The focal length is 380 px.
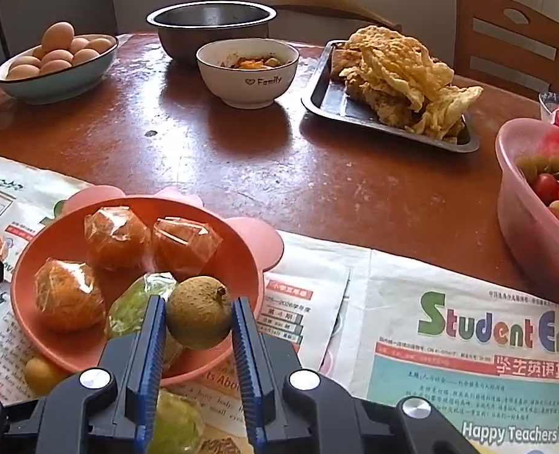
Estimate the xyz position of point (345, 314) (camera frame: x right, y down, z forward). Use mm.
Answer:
(43, 54, 228)

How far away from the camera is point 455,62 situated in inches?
36.62

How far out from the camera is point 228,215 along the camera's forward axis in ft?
0.934

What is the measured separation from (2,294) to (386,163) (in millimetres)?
348

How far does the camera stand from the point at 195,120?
38.4 centimetres

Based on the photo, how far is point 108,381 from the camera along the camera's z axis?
6.9 cm

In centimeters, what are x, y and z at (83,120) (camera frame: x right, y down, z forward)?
(-22.4, -12.6, 38.0)

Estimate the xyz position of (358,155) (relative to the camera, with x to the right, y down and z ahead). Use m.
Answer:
(0.079, -0.069, 0.358)

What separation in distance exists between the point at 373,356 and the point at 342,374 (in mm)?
23

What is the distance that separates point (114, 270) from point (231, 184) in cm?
12.9

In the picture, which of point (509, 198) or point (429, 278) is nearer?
point (429, 278)

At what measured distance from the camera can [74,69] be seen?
37.9 centimetres

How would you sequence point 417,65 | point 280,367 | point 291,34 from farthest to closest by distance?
point 291,34 > point 417,65 > point 280,367

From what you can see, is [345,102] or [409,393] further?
[345,102]

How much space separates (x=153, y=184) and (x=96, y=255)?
109 millimetres

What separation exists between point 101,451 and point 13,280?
7.16 inches

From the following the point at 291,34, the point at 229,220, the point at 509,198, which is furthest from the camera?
the point at 291,34

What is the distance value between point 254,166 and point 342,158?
0.086m

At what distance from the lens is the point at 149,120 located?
1.247 ft

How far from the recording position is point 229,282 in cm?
22.4

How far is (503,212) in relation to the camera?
0.938 ft

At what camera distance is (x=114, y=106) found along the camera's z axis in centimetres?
40.4

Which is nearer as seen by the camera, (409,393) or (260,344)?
(260,344)
